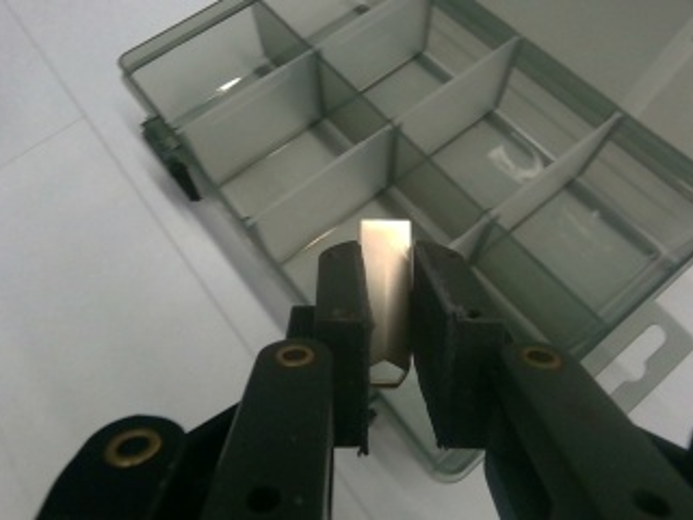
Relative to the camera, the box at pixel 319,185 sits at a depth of 16.5 centimeters.
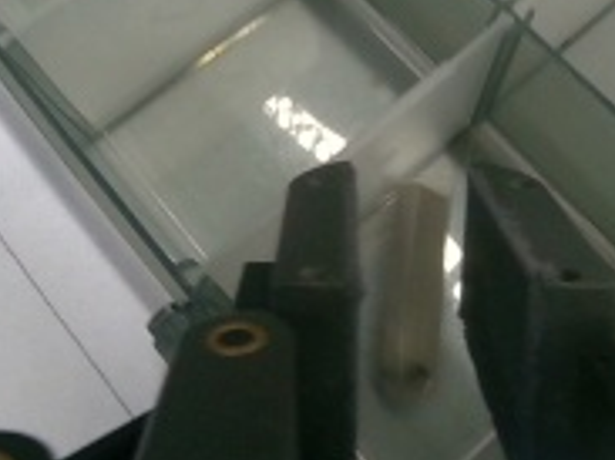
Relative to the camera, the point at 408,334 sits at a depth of 11.9 centimeters.
